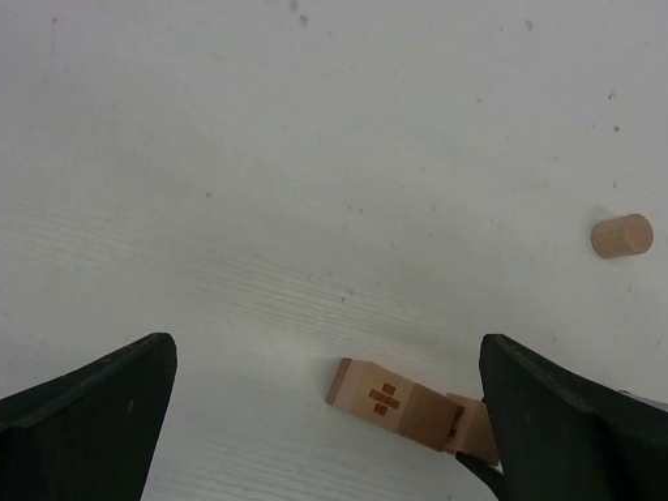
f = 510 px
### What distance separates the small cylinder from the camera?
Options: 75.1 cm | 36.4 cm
36.4 cm

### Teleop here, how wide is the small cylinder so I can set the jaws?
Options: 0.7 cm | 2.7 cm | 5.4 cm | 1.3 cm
2.7 cm

